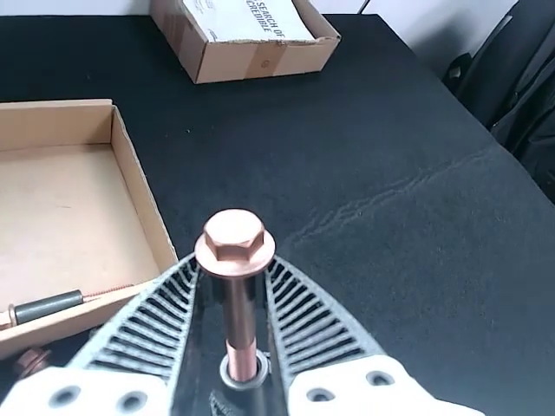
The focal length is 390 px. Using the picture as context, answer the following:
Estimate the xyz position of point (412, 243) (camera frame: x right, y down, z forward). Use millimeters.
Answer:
(149, 44, 414)

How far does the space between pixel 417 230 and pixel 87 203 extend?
0.329 metres

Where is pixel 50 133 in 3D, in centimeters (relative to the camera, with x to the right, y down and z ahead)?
(-16.9, -5.3, 30.4)

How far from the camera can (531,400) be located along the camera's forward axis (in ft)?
1.161

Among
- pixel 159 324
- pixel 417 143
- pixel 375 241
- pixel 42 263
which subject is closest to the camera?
pixel 159 324

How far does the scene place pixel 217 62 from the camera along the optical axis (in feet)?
1.386

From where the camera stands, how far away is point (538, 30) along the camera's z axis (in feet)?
2.716

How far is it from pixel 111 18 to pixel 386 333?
427 millimetres

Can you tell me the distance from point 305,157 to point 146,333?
0.352 meters

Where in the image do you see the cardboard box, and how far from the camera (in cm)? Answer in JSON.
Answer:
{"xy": [61, 209], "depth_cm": 29.0}

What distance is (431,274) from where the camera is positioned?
39.9cm

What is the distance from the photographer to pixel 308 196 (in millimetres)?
392

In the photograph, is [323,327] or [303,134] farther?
[303,134]

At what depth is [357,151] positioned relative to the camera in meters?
0.474

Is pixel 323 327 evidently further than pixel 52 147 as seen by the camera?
No

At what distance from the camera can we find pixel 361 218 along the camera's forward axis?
40.5cm

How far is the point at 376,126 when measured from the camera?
0.525 metres

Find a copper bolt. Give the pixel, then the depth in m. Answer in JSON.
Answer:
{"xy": [235, 242], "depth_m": 0.111}

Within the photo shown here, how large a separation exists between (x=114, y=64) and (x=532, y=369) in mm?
505
